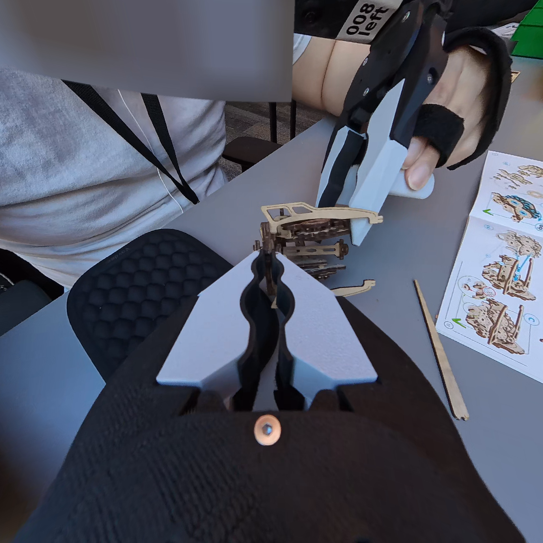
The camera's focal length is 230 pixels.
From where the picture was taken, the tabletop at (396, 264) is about 21.8 cm away.
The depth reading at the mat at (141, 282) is 20.1 cm.
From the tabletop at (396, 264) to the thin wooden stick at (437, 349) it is 8.1 cm.
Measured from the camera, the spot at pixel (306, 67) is 35.2 cm away.
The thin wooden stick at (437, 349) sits 16.9 cm from the camera.
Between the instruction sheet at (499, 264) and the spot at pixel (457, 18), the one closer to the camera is the instruction sheet at (499, 264).
